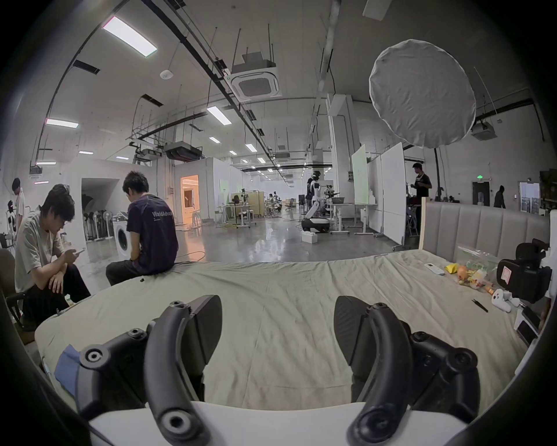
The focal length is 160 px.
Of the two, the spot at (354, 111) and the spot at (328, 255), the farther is the spot at (354, 111).
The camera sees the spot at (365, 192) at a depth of 3.6 meters.
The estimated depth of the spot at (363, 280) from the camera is 0.7 meters.
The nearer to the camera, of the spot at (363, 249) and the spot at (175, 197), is the spot at (363, 249).
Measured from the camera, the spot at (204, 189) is 6.6 meters away.
